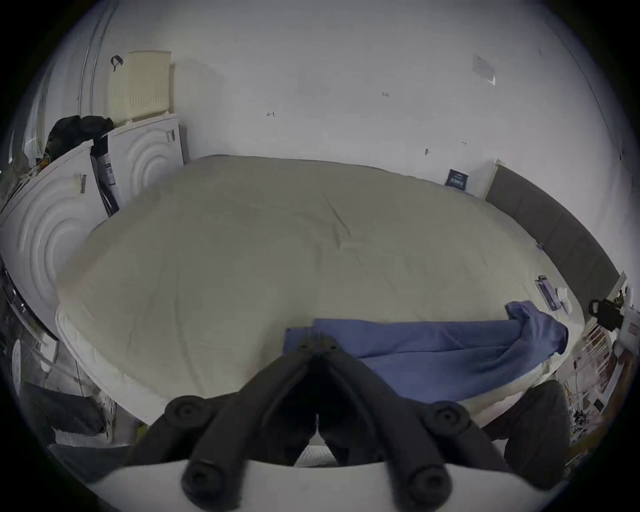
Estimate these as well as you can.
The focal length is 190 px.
Find the depth of the spot at <304, 195>. Give it in centimeters. 55.9
How far from the camera would you say the spot at <468, 225> is, in centimeters? 58.3
Depth estimate for the spot at <430, 369>, please. Give it in centimeters. 20.3
Relative to the camera, is the spot at <283, 239> nearer than the spot at <433, 210>? Answer yes or no. Yes
